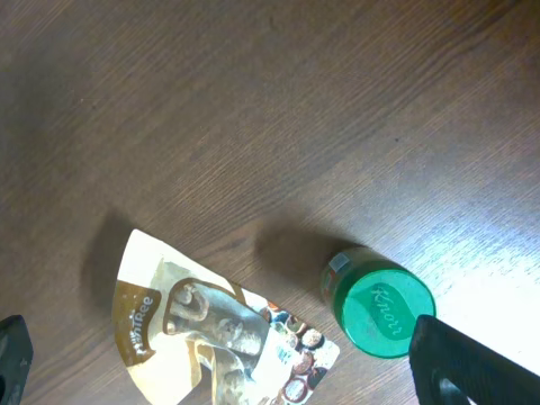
- Would a person facing the camera see the green-lidded jar seen at x=378, y=297 to the left of the snack pouch seen at x=190, y=321?
- yes
- Suppose the green-lidded jar seen at x=378, y=297 is centered in the frame; which way should the camera turn to center the snack pouch seen at x=190, y=321 instead, left or right?
- left
